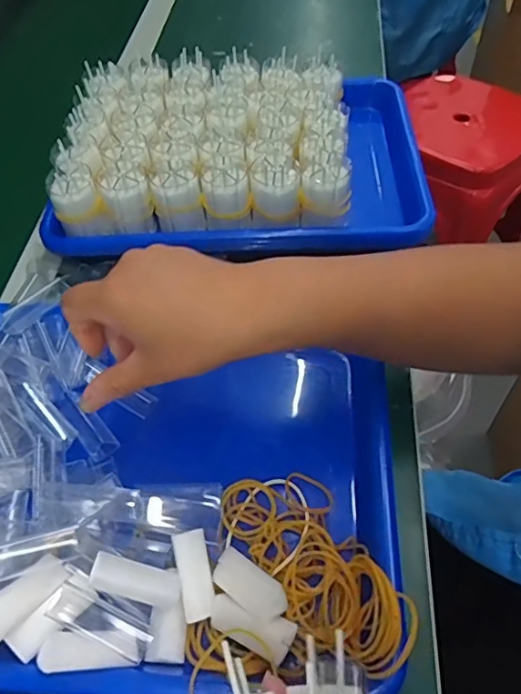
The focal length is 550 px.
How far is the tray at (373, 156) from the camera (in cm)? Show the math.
Endpoints: (39, 224), (432, 198)
Real size ≈ 36.8 cm
Size in pixels = sqrt((432 - 39)^2 + (224 - 198)^2) = 394 px
Depth = focal length * real size / size in pixels = 550 * 36.8 / 394 = 51.4 cm
